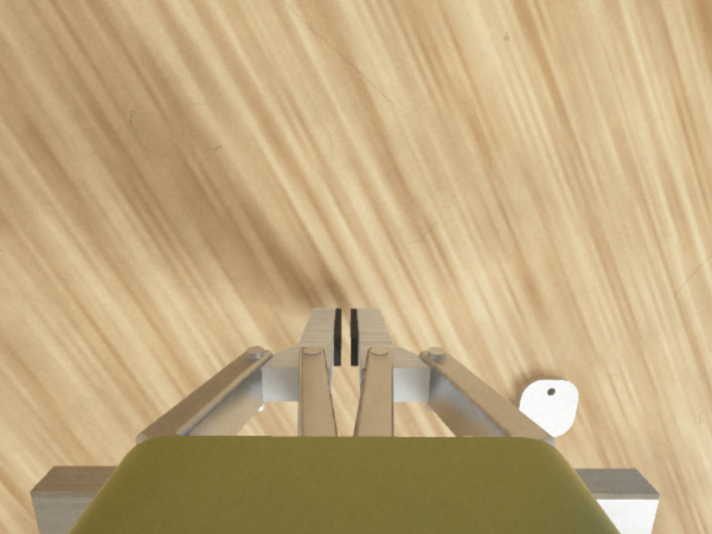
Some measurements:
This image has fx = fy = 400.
Which one is closer to the lens, point column 680, row 220 or point column 491, row 19, in this image?
Answer:
Point column 491, row 19
Depth-wise, point column 437, row 101 or point column 637, row 455: which comes first?
Answer:
Point column 437, row 101
How far from the camera would you say point column 438, row 213 is? A rough figure will do.
Answer:
15 cm
how far apart point column 491, row 19 and the key at column 549, row 403
A rough figure will do.
Answer:
15 cm
I'd like to know which is nearer the camera: point column 359, row 49 or the key at column 549, row 403.
Answer:
Point column 359, row 49
Distance of point column 271, row 195 from the lens? A rough figure will do.
Answer:
14 cm
dist point column 271, row 195 to point column 437, row 101? A rough figure will do.
Answer:
7 cm
